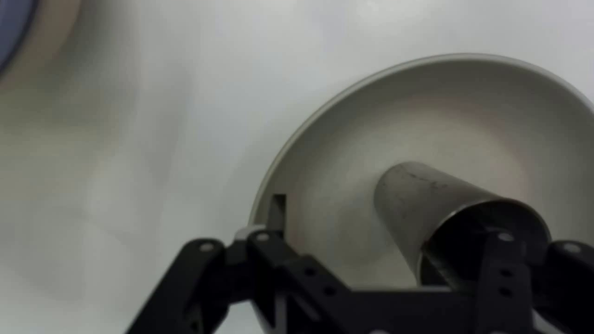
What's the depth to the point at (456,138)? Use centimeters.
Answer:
21
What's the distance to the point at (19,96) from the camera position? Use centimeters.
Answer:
19
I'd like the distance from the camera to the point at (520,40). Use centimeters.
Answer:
21
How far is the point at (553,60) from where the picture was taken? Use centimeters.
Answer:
21
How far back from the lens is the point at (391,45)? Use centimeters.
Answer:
20
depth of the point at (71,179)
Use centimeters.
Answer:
21
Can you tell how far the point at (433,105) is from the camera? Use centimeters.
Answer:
20
